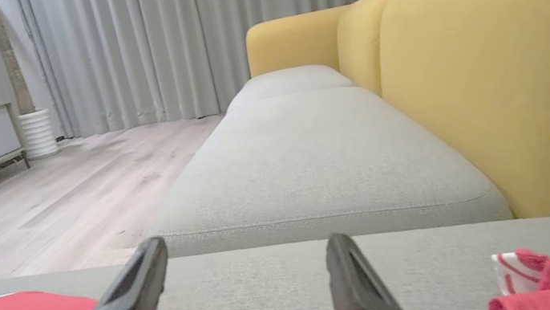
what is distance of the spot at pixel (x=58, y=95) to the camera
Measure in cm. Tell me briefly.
The spot at pixel (x=58, y=95) sits 369.5 cm from the camera.

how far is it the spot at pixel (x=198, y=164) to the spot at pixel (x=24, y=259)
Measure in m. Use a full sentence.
The vector from the spot at pixel (x=198, y=164) to the spot at pixel (x=24, y=259) has a length of 0.963 m.

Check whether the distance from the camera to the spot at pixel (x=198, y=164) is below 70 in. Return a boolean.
True

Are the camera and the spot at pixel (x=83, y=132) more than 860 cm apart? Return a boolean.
False

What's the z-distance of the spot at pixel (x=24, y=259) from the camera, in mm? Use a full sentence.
The estimated depth of the spot at pixel (x=24, y=259) from the camera is 1323 mm.

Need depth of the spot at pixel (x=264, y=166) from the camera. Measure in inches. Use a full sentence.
Along the camera's viewing axis, the spot at pixel (x=264, y=166) is 27.5 in out.

